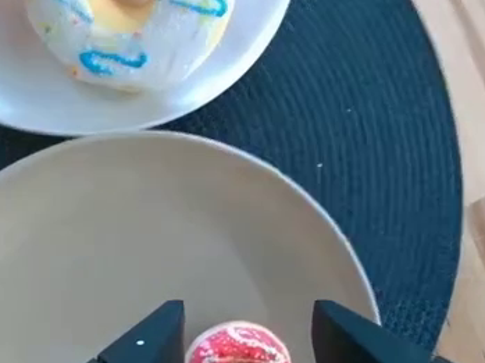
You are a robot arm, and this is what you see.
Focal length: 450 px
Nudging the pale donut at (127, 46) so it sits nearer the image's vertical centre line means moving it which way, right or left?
right
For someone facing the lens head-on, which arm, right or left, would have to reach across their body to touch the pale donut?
left
